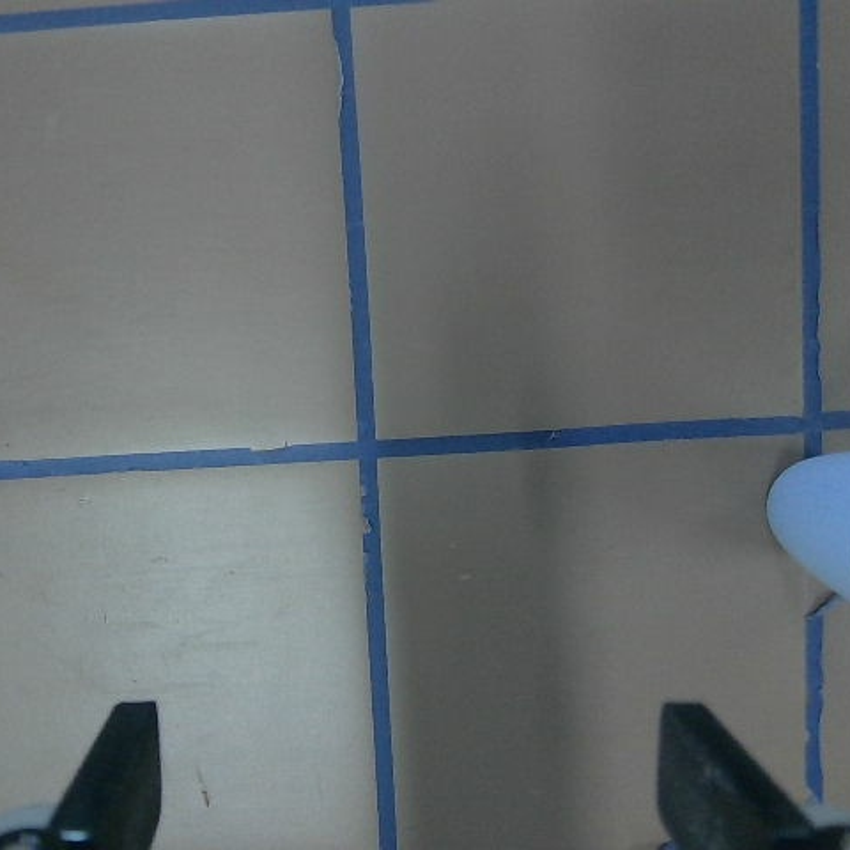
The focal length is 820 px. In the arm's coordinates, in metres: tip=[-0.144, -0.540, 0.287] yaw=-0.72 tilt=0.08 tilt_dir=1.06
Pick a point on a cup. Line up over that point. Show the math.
Cup: pixel (836, 503)
Where the gripper would land: (375, 513)
Offset right in the picture ≈ 0.208 m
Offset up in the picture ≈ 0.012 m
Picture right, in the arm's axes = (cos(yaw), sin(yaw)) = (cos(-0.72), sin(-0.72)) = (0.752, -0.659)
Picture up, in the arm's axes = (-sin(yaw), cos(yaw)) = (0.659, 0.752)
Move = offset right · picture right + offset up · picture up = 0.208 · (0.752, -0.659) + 0.012 · (0.659, 0.752) = (0.164, -0.128) m
Target = tip + move = (-0.144, -0.540) + (0.164, -0.128) = (0.020, -0.668) m
Length of the move = √(0.164² + (-0.128)²) = 0.208 m
Already lined up (within 0.02 m)? 0.208 ≥ 0.02, so no
